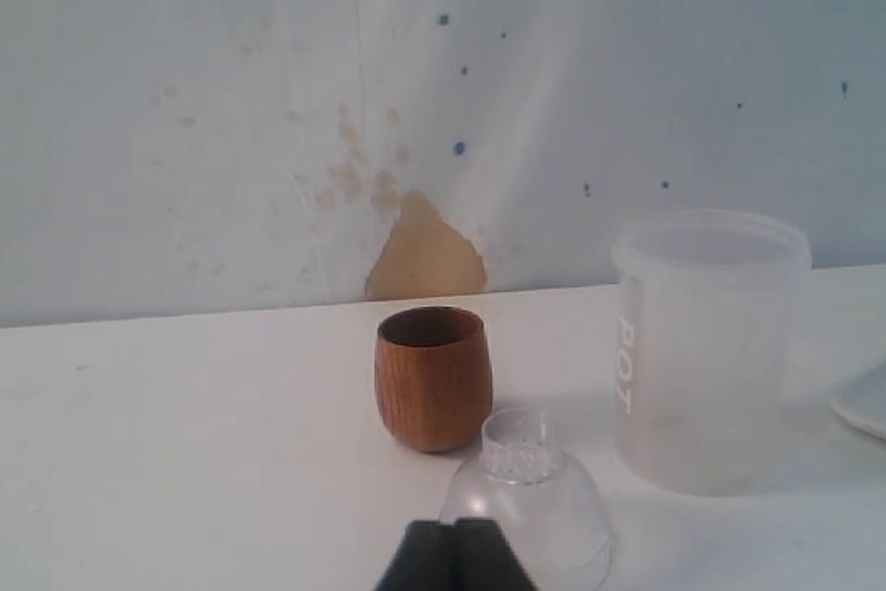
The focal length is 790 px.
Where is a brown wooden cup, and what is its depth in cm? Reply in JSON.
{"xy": [434, 394], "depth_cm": 47.4}
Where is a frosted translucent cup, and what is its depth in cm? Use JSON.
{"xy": [710, 278], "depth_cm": 38.9}
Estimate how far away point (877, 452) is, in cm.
47.3
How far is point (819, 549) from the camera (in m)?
0.401
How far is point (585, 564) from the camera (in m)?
0.377
